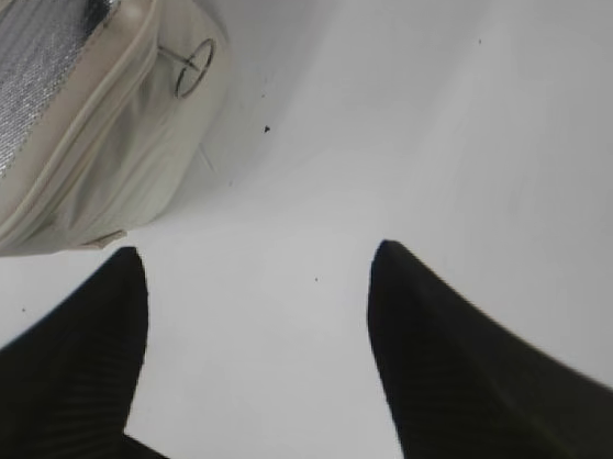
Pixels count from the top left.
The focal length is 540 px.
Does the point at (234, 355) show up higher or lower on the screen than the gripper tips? In the photo, the point at (234, 355) appears lower than the gripper tips.
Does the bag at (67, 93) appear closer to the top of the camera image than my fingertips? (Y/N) Y.
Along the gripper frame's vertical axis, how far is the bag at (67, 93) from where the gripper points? Shift 26 mm up.
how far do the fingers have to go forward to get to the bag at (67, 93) 69 mm or so.
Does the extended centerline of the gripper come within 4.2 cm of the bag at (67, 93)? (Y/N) N
